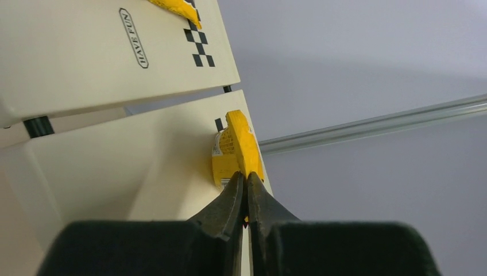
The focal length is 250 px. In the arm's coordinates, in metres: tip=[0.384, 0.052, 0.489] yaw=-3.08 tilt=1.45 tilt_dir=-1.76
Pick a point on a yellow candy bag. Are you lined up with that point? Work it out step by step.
Yellow candy bag: pixel (239, 149)
Where the gripper would land if lowered vertically: (171, 182)
Gap right in the picture ≈ -0.019 m (as if seen from straight overhead; perspective puts the point's pixel right of the landing spot)
Gap up in the picture ≈ 0.007 m
Picture right, in the arm's axes = (cos(yaw), sin(yaw)) = (cos(-3.08), sin(-3.08)) = (-0.998, -0.062)
Picture up, in the arm's axes = (-sin(yaw), cos(yaw)) = (0.062, -0.998)
Move = gap right · picture right + gap up · picture up = -0.019 · (-0.998, -0.062) + 0.007 · (0.062, -0.998) = (0.019, -0.006) m
New position = tip + move = (0.384, 0.052) + (0.019, -0.006) = (0.403, 0.046) m
Length of the move = √(0.019² + (-0.006)²) = 0.01992 m
Lined up (within 0.02 m)? 0.01992 < 0.02, so yes
